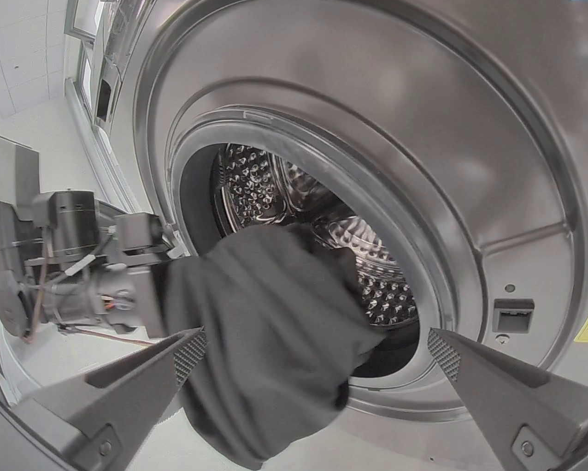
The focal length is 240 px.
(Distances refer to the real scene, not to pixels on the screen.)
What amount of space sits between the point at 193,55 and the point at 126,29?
0.318 feet

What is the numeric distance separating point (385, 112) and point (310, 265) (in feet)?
0.382

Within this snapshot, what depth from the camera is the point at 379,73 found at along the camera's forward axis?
7.5 cm

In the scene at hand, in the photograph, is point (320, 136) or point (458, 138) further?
point (320, 136)

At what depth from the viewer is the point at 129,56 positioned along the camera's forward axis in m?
0.157

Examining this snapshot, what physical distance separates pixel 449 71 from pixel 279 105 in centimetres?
8.4

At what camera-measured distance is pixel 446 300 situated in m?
0.115

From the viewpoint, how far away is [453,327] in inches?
4.78

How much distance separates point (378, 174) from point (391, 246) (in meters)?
0.039

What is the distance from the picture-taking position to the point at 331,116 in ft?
0.334

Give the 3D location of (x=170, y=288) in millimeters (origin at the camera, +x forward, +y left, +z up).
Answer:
(158, 86, -38)

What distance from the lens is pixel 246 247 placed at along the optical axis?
7.11 inches

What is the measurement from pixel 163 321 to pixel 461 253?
0.184 m

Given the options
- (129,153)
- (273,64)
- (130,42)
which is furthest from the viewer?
(129,153)

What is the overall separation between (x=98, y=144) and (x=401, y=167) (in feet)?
13.073

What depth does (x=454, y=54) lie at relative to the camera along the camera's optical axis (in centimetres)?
5.4

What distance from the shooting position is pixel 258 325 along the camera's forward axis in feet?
0.510

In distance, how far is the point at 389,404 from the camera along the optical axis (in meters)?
0.244

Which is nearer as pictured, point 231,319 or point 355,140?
point 355,140

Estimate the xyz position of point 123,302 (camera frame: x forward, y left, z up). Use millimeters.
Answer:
(157, 128, -53)

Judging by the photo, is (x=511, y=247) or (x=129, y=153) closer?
(x=511, y=247)

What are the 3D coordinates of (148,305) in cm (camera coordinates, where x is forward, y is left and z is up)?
(15.0, 10.1, -5.0)

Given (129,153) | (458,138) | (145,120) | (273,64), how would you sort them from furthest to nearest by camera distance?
(129,153), (145,120), (273,64), (458,138)
